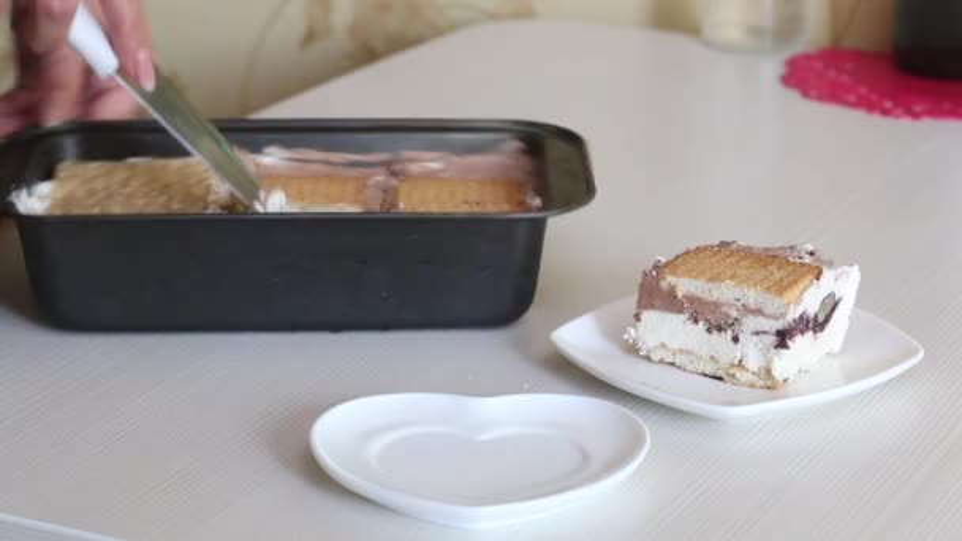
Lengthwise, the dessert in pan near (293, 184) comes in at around 24.0 cm.
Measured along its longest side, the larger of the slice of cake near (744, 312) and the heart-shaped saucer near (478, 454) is the heart-shaped saucer.
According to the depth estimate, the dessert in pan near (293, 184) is 96.4 cm from the camera.
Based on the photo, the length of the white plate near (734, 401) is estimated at 14.6 cm.
